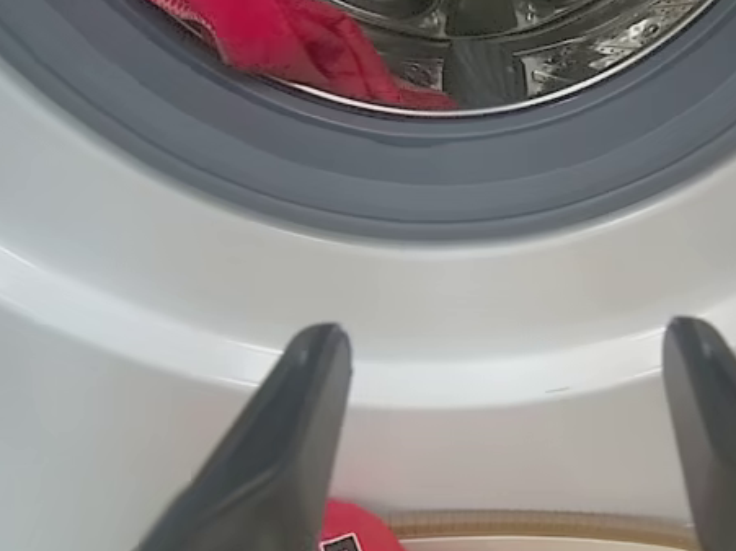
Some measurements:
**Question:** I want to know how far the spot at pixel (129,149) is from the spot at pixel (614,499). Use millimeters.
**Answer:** 283 mm

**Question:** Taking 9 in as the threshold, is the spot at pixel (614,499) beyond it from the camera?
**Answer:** yes

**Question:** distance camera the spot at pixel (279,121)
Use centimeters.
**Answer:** 31.4 cm

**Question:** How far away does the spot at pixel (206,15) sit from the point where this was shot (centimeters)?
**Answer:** 31.8 cm

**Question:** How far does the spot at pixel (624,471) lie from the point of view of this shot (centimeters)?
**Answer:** 38.4 cm

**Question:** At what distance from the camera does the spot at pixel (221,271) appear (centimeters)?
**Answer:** 34.0 cm

